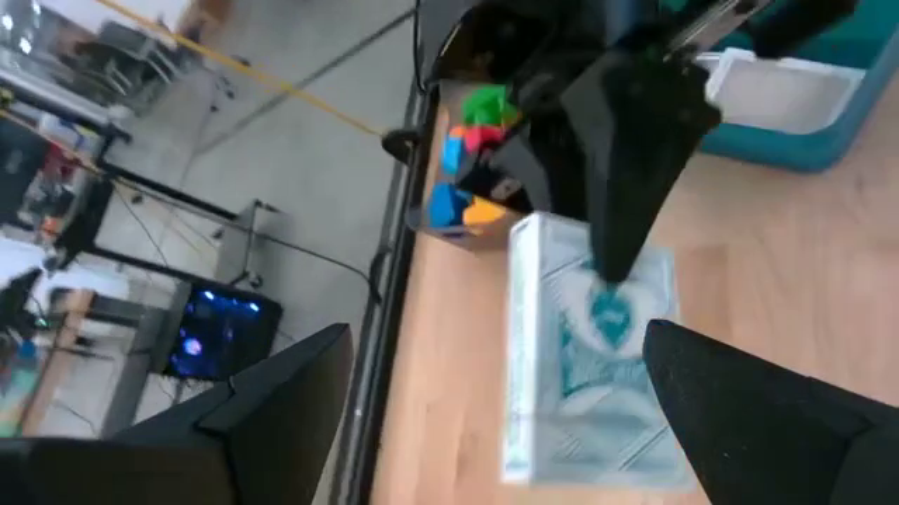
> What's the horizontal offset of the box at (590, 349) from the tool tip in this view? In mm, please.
right 37
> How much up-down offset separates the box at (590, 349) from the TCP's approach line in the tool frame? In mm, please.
down 28
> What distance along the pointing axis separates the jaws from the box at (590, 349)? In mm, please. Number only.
39
